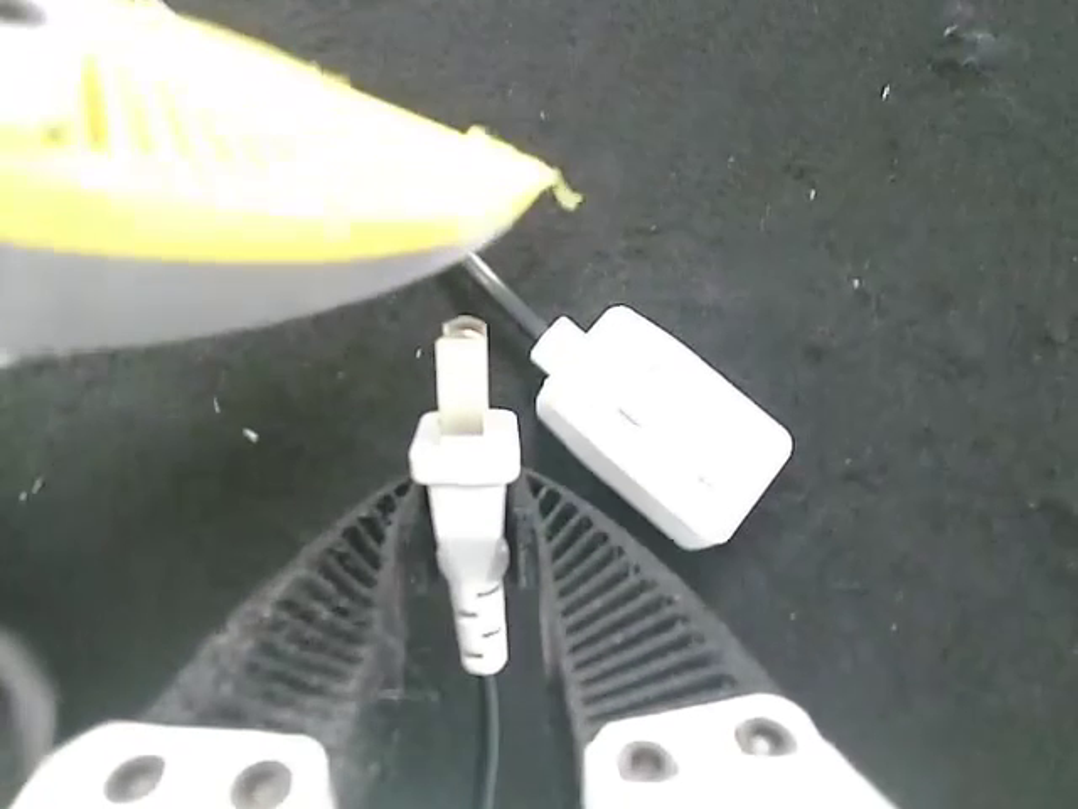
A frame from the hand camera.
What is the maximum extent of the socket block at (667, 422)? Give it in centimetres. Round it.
6

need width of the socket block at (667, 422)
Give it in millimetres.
33

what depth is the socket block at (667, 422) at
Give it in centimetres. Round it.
16

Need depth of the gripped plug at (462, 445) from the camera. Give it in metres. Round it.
0.11

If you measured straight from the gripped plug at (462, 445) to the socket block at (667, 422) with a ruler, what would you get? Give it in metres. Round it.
0.06

